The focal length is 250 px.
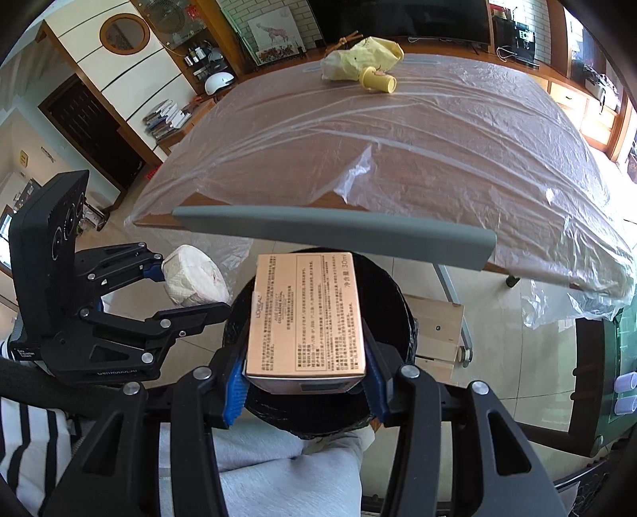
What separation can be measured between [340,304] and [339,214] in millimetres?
76

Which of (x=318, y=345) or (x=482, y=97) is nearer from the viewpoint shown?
(x=318, y=345)

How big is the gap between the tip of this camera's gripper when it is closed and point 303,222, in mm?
80

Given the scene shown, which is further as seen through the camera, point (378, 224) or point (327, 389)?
point (378, 224)

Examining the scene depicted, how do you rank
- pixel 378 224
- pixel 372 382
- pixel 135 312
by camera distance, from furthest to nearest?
pixel 135 312
pixel 378 224
pixel 372 382

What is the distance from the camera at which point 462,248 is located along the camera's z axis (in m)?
0.128

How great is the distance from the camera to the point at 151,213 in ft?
0.982

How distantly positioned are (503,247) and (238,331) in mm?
311

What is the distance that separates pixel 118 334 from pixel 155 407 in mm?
90

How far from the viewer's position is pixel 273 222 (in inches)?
7.32

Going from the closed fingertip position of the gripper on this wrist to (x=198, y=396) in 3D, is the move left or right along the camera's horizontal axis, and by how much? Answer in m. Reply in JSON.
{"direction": "left", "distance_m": 0.035}

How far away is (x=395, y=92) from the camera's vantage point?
0.803 ft

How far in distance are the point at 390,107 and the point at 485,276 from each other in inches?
35.43

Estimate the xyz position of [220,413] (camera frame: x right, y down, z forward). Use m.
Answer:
(-0.027, 0.044, 0.062)

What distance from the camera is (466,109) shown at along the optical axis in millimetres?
195

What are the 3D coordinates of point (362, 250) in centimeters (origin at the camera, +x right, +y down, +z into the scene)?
(4.1, -1.3, 17.8)

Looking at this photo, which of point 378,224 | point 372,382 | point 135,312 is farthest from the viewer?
point 135,312

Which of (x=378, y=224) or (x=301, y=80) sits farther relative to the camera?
(x=301, y=80)

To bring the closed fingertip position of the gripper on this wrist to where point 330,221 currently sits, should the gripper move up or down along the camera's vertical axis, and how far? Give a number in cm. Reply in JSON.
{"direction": "up", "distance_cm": 6.8}

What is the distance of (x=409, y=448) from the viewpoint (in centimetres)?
4.5

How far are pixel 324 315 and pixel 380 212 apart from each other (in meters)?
0.097

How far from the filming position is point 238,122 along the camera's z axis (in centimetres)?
33.3

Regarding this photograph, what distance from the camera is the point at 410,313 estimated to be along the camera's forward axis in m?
0.246

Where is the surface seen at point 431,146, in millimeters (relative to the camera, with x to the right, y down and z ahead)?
(114, -111, 184)

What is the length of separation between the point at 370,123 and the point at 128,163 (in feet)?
11.479

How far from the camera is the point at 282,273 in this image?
4.37 inches

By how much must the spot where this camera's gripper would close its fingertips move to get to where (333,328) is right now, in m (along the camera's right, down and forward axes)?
(0.009, -0.012, -0.034)
